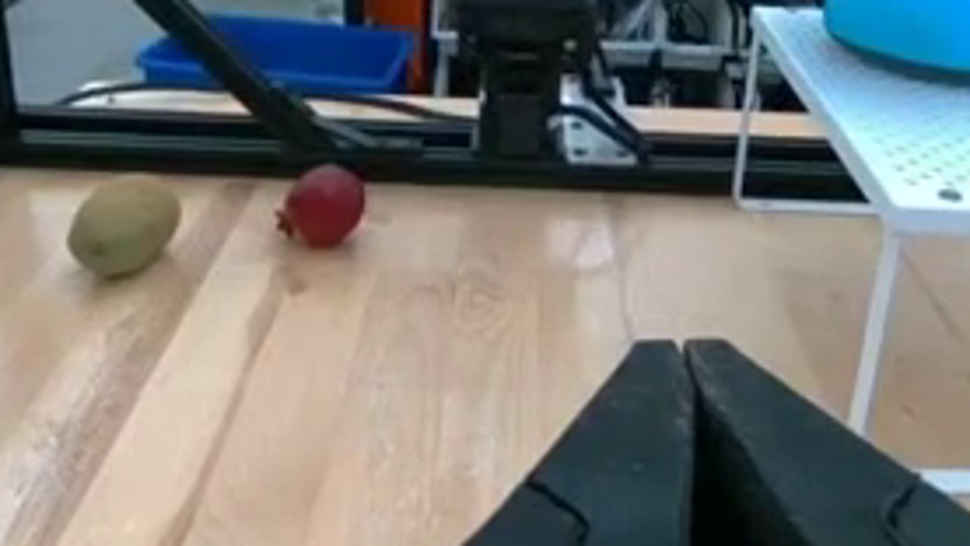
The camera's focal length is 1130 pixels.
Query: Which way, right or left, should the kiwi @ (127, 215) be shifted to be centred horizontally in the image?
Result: Right
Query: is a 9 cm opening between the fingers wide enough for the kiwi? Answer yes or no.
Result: Yes
